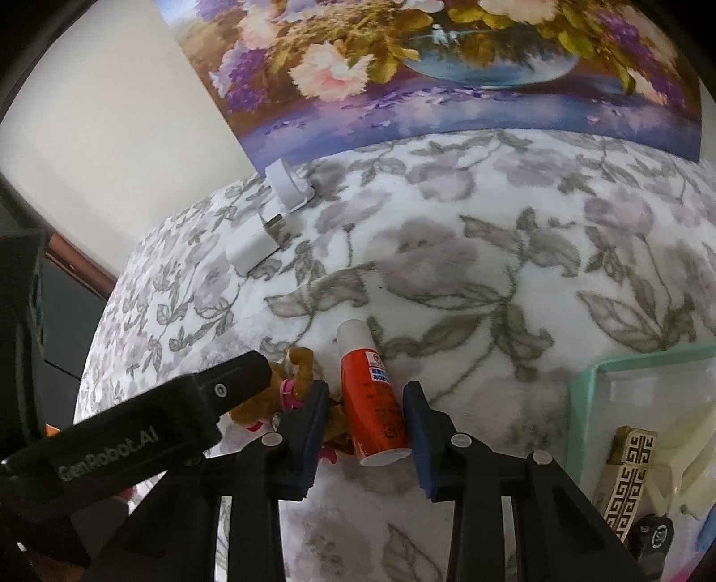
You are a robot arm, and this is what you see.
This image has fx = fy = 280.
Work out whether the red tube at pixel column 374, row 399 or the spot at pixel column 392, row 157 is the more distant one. That's the spot at pixel column 392, row 157.
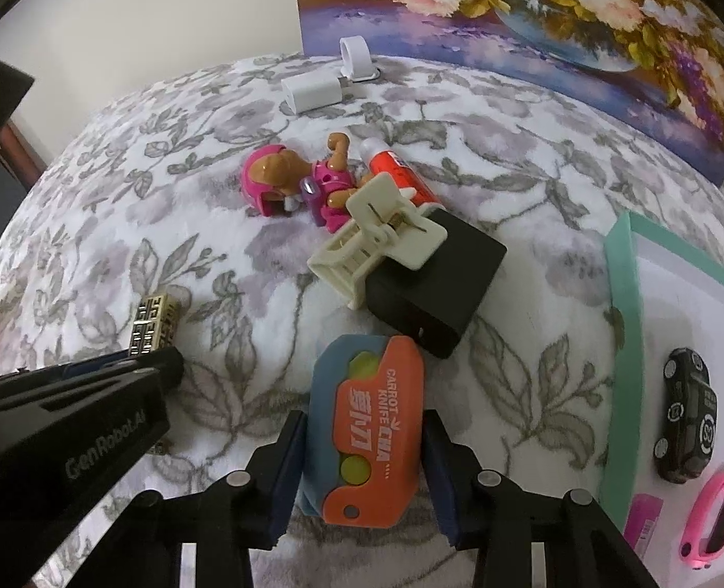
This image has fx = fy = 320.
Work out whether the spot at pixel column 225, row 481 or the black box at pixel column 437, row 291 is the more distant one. That's the black box at pixel column 437, row 291.
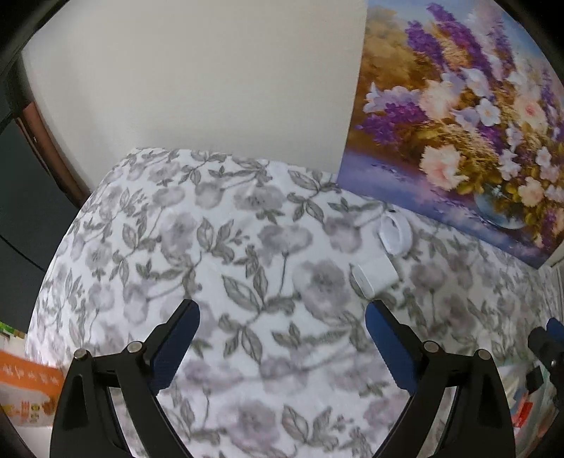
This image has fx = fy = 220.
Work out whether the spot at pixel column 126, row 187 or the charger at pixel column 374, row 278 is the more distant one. That's the spot at pixel column 126, row 187.
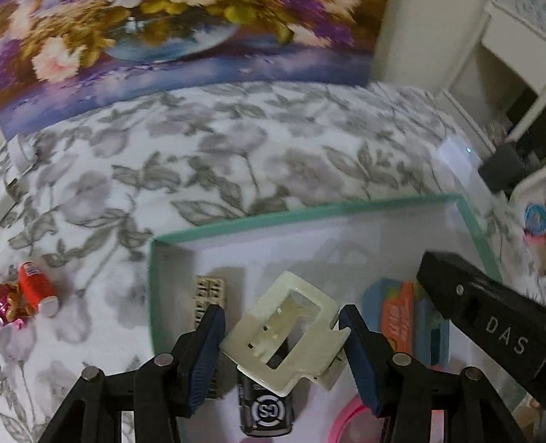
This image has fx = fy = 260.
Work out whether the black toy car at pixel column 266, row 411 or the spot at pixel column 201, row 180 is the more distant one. That's the spot at pixel column 201, row 180.
